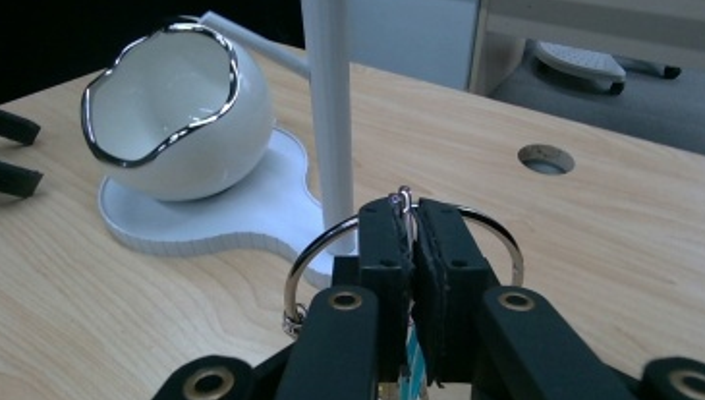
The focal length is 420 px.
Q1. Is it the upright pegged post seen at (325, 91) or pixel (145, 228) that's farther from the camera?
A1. pixel (145, 228)

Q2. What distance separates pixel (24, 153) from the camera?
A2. about 0.41 m

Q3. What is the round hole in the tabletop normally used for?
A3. Passing cables through the desk

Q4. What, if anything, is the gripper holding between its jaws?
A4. It is holding a shiny metal ring or chain item, with something teal hanging below.

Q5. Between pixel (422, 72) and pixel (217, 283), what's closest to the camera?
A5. pixel (217, 283)

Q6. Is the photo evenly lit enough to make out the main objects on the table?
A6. Yes, the indoor lighting is bright enough to see them clearly, though the image is slightly soft.

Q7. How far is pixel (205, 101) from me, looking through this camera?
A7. about 0.36 m

